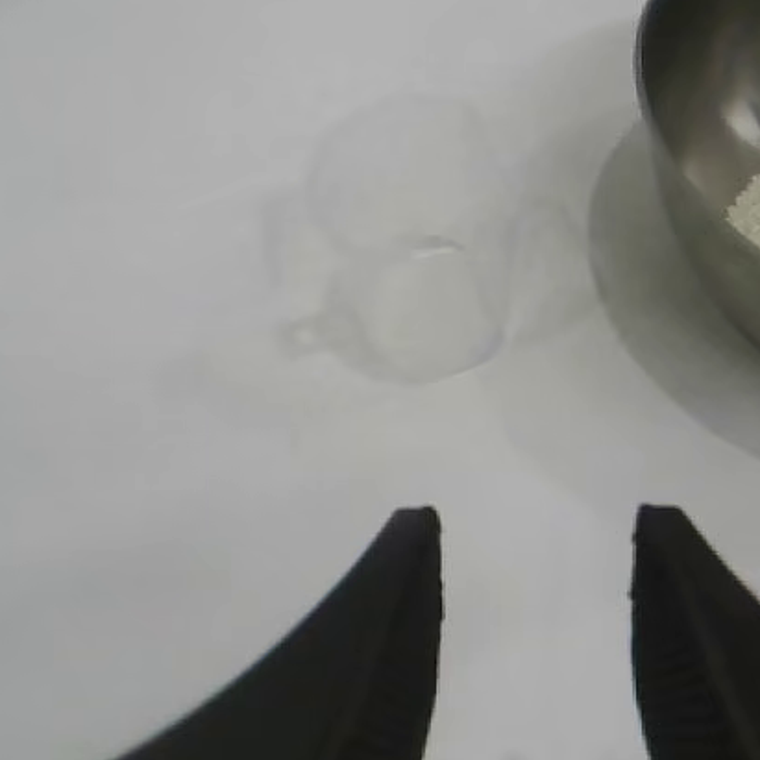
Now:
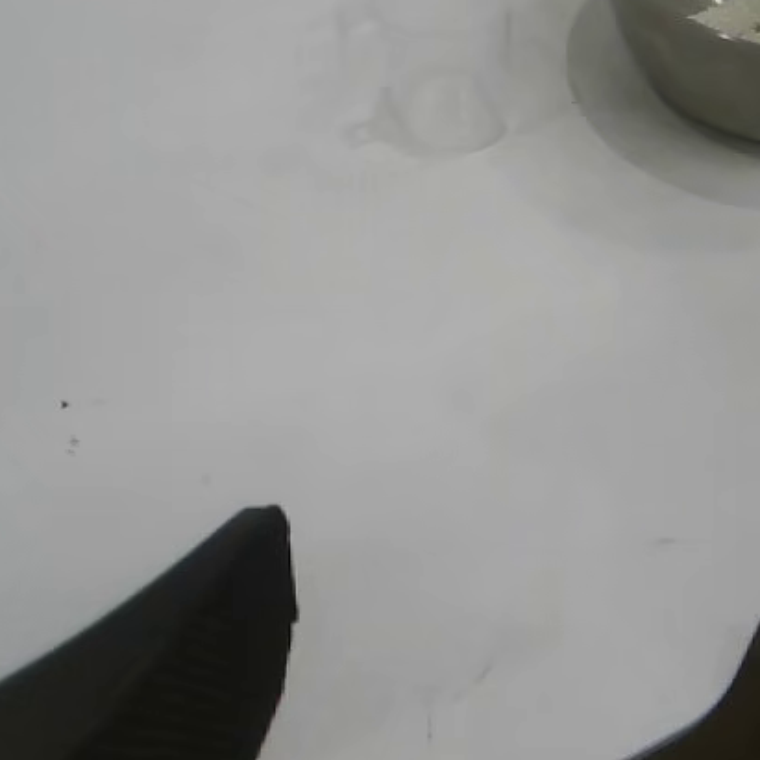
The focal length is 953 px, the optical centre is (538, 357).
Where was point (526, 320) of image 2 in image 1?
[519, 670]
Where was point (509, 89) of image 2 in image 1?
[510, 275]
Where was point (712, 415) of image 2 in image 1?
out of view
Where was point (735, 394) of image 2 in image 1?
out of view
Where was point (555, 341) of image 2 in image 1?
[561, 710]
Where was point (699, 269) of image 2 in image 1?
out of view
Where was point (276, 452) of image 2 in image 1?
out of view
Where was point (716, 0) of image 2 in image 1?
out of view
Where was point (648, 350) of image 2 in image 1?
hidden
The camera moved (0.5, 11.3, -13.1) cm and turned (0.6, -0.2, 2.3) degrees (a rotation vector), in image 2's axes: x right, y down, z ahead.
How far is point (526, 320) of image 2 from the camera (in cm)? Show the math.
Match in image 1: (519, 670)
Lens distortion: small
With the camera's turn undone = (519, 670) rotated by (-0.6, 0.2, -2.3) degrees = (535, 682)
Disparity in y = 682 - 320 = 362 px
Pixels from centre = 682 - 357 = 325 px
Depth = (focal length * move down - pixels from centre * move ahead) / disparity = (953 * 11.3 - 325 * (-13.1)) / 362 = (10768.9 - (-4257.5)) / 362 = 15026.4 / 362 = 41.5 cm
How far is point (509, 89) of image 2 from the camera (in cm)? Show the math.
Match in image 1: (510, 275)
Lens distortion: small
With the camera's turn undone = (510, 275) rotated by (-0.6, 0.2, -2.3) degrees = (510, 286)
Disparity in y = 286 - 89 = 197 px
Pixels from centre = 286 - 357 = -71 px
Depth = (focal length * move down - pixels from centre * move ahead) / disparity = (953 * 11.3 - (-71) * (-13.1)) / 197 = (10768.9 - 930.1) / 197 = 9838.8 / 197 = 49.9 cm
